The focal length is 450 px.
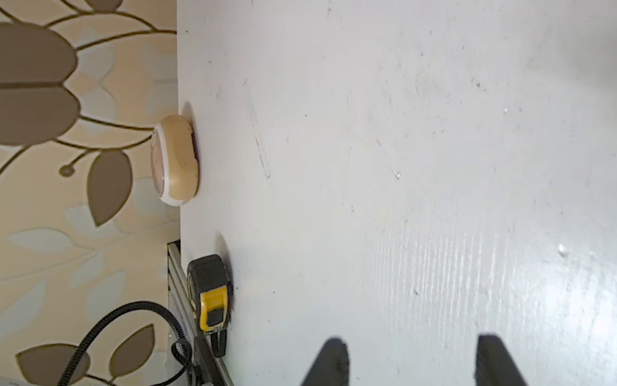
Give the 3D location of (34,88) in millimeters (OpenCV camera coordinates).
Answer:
(-361, -139, 685)

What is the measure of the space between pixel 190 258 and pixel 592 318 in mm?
615

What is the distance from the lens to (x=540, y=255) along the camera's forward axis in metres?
0.148

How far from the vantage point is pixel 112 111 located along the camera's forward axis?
737 millimetres

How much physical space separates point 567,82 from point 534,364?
0.312 ft

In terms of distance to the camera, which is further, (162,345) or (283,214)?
(162,345)

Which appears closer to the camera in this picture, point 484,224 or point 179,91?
point 484,224

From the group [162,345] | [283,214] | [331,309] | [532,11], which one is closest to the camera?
[532,11]

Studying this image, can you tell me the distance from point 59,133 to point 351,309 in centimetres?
59.9

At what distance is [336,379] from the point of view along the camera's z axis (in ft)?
0.291

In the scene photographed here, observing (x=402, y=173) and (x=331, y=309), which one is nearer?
(x=402, y=173)

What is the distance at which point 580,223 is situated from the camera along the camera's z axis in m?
0.132

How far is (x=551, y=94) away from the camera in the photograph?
0.132 meters

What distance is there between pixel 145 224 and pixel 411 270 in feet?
2.249

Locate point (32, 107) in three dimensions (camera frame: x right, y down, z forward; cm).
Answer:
(-36.5, -11.7, 69.3)

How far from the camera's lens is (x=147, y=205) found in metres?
0.819

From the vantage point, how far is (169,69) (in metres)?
0.744

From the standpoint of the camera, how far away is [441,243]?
19.3 centimetres

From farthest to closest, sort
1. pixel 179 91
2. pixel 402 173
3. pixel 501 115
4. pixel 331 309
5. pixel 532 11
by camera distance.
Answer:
pixel 179 91
pixel 331 309
pixel 402 173
pixel 501 115
pixel 532 11

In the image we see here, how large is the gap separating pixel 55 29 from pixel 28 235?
11.01 inches

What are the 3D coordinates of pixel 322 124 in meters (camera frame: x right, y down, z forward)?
(0.010, -0.039, 0.274)

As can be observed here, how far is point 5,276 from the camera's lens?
2.526ft

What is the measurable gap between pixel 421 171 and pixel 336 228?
0.090 metres
